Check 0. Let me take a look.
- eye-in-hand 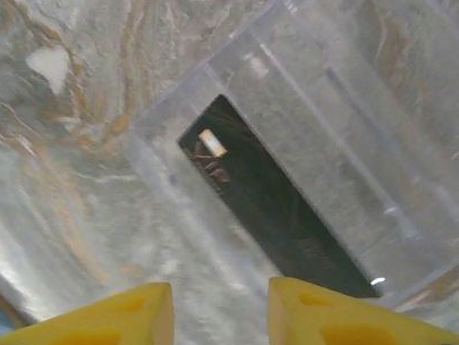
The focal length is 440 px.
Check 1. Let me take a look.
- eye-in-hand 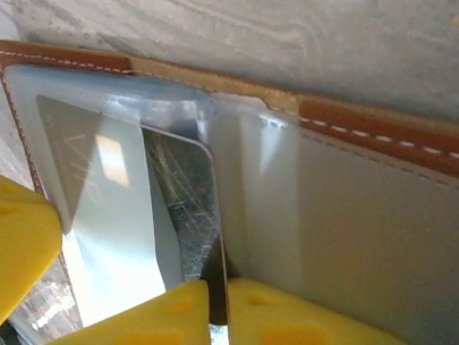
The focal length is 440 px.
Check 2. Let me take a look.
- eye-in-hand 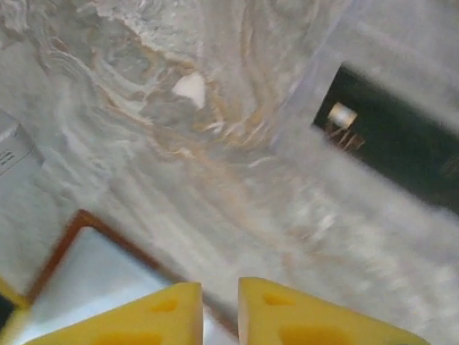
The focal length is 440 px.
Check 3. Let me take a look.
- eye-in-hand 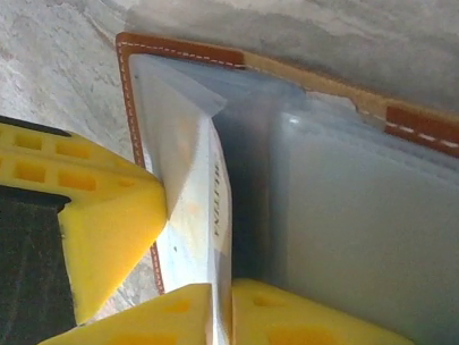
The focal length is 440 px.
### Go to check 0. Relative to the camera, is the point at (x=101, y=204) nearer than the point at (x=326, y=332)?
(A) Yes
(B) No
B

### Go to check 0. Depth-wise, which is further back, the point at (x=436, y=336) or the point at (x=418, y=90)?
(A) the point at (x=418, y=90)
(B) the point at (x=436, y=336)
A

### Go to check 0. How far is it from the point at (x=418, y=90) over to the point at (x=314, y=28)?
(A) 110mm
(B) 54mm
B

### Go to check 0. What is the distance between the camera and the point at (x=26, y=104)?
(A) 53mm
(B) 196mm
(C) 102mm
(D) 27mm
B

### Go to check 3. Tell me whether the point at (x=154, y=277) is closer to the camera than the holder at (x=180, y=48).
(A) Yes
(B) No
B

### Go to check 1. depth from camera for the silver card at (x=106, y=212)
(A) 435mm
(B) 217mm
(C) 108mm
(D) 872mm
C

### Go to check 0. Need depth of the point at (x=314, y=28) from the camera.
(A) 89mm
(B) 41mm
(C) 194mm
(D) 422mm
C

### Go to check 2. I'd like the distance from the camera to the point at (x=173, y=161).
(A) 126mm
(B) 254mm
B

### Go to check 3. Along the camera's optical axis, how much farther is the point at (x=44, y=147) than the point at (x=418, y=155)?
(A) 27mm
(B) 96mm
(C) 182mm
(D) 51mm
D

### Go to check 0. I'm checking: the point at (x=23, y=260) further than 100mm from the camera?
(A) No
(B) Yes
B

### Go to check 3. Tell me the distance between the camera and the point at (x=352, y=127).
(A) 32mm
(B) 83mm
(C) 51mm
B

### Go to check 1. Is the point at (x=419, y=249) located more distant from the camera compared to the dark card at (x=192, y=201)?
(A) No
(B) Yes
A

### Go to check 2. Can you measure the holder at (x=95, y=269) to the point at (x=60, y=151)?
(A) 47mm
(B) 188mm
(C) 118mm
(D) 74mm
D

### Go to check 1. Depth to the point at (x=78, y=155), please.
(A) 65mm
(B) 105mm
B

